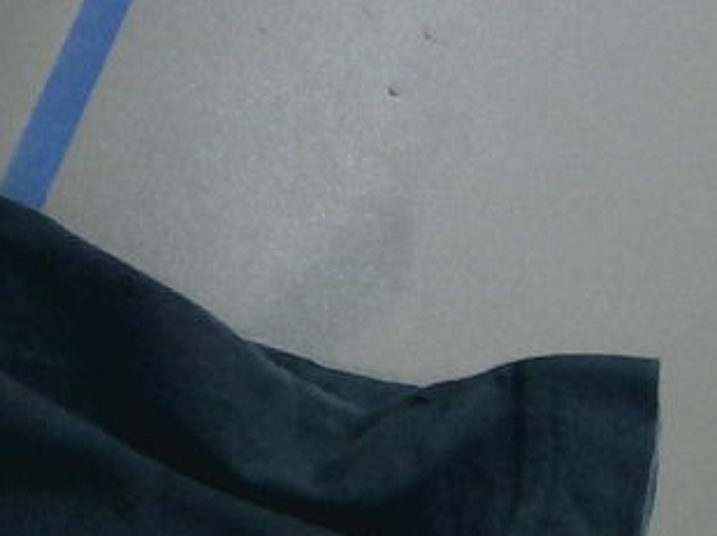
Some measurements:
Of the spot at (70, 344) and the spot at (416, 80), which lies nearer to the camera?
The spot at (70, 344) is the nearer one.
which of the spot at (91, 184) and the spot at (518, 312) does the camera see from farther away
The farther one is the spot at (518, 312).
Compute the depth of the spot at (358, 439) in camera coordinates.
That's 24.0 cm.
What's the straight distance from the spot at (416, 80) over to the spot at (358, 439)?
Best guess: 9.7 cm.
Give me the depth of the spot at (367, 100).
Approximately 27.1 cm.
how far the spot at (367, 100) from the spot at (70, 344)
About 10.0 cm apart.
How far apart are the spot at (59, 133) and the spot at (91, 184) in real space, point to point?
It's about 1.3 cm.
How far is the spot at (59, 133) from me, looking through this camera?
23.0 cm from the camera.
